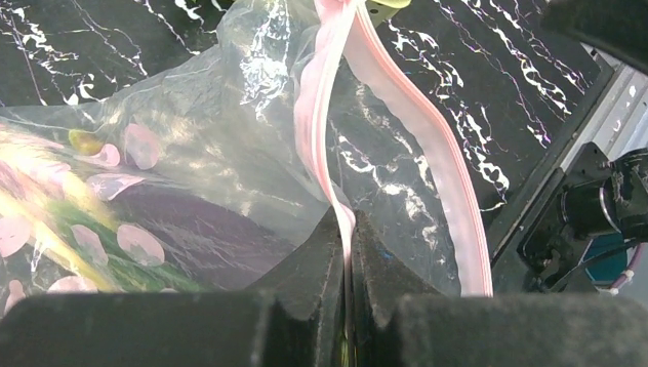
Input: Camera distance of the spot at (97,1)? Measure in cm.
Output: The depth is 38 cm.
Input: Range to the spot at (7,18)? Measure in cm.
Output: Roughly 35 cm from the viewpoint.
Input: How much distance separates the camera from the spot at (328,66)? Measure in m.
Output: It's about 0.13 m away.
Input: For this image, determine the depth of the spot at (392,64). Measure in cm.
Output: Estimated at 15 cm.
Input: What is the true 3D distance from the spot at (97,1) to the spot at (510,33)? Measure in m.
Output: That's roughly 0.46 m.
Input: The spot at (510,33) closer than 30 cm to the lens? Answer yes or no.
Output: No
